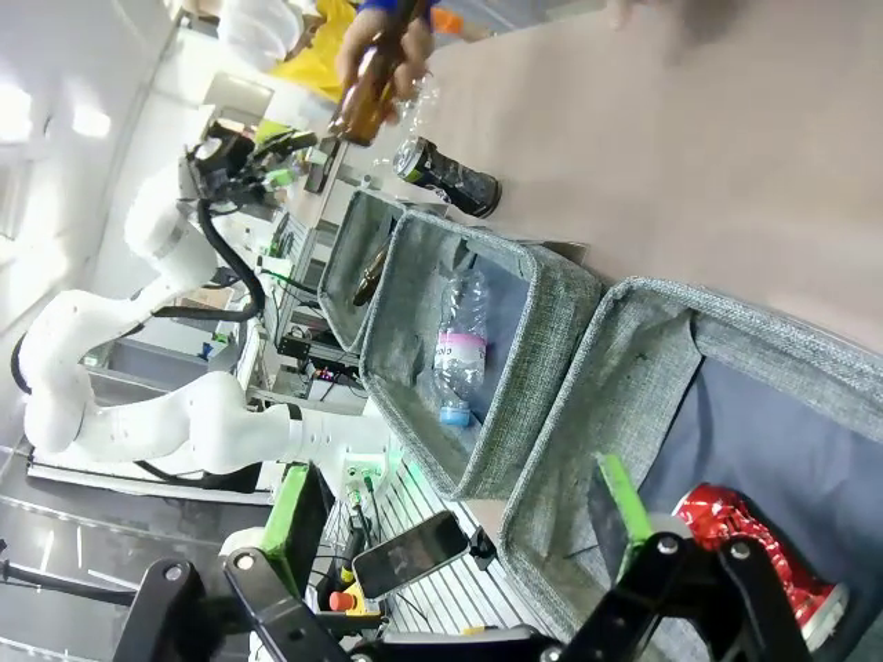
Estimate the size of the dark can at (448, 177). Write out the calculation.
Real size ≈ 14.1 cm
Opposite edges: (398, 150), (497, 204)
Size in pixels = sqrt((497 - 398)^2 + (204 - 150)^2) = 113 px
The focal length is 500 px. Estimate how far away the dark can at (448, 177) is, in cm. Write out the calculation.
Distance = focal length * real size / size in pixels = 500 * 14.1 / 113 = 62.4 cm
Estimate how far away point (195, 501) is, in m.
3.237
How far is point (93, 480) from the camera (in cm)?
279.8
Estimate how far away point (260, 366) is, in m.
2.421
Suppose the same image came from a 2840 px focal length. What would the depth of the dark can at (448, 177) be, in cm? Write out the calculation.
Distance = focal length * real size / size in pixels = 2840 * 14.1 / 113 = 354.4 cm
